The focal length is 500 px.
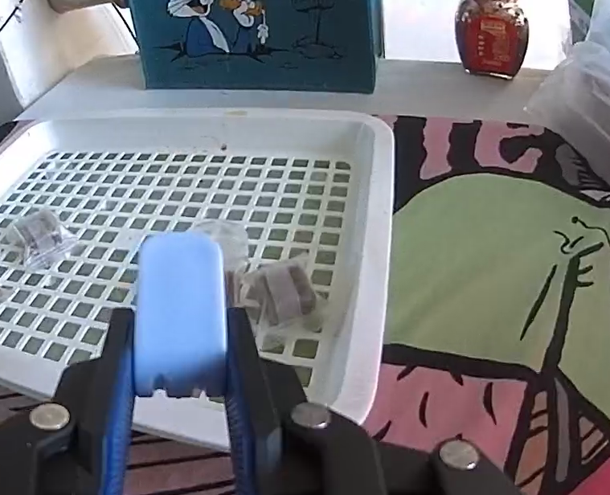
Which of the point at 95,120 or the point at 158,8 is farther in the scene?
the point at 158,8

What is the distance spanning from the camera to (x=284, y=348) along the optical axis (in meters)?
0.236

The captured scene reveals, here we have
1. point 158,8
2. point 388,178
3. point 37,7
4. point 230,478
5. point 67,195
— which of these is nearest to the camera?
point 230,478

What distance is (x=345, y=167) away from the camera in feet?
1.144

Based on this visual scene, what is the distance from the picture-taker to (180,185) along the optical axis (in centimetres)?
34.3

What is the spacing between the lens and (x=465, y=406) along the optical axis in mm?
219

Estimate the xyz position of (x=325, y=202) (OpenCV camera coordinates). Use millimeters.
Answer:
(14, -29, 320)

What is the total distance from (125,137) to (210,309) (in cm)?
32.0

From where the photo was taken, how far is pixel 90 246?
0.297 m

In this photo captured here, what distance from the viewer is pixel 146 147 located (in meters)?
0.381

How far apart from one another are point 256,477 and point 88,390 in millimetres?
34

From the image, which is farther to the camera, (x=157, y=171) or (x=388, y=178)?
(x=157, y=171)

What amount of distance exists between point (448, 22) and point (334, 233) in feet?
4.592

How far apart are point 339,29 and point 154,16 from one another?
0.196 metres

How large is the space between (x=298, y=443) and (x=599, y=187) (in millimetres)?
341

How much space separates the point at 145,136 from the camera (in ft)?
1.242

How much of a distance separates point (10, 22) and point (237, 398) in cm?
59.7

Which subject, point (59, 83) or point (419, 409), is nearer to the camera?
point (419, 409)

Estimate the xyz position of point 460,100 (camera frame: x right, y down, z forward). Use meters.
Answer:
(0.155, -0.134, 0.447)

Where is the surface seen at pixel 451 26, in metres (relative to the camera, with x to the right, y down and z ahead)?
(0.505, -0.677, 1.432)

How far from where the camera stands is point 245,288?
24.5cm

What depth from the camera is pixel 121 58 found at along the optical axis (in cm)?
59.0

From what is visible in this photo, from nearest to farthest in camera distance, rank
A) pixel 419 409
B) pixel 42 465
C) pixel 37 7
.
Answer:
pixel 42 465, pixel 419 409, pixel 37 7
